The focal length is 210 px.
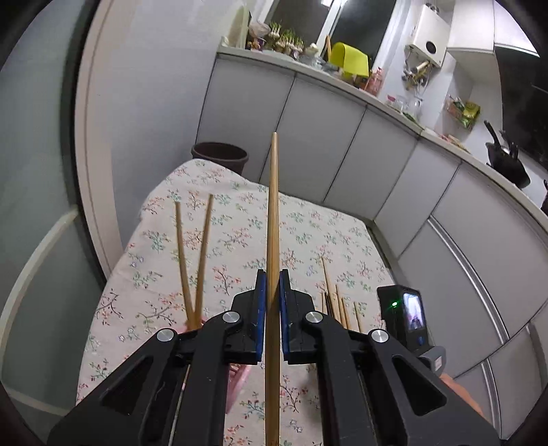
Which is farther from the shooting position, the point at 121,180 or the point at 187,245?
the point at 121,180

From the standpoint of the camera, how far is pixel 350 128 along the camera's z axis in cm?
98.1

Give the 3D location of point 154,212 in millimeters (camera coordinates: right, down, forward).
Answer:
(-234, -25, 368)

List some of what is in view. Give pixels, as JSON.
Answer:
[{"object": "dark bin", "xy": [219, 158]}, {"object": "wooden chopstick", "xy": [273, 220]}]

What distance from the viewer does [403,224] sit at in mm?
1038

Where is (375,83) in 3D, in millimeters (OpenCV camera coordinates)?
(802, -1111, 1253)

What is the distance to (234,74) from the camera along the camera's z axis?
0.822 m

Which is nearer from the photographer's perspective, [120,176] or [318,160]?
[120,176]

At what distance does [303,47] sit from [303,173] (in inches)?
41.01

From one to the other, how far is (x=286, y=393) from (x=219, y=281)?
213 mm

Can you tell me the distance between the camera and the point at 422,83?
1135 millimetres

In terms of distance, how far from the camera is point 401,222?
1.057 metres

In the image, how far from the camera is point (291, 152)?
1.071m

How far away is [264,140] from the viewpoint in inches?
40.67

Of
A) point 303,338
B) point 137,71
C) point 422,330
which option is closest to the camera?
point 303,338

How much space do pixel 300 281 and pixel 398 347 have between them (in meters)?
0.352

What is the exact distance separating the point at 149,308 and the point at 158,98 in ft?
1.907

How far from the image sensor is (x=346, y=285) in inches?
16.95
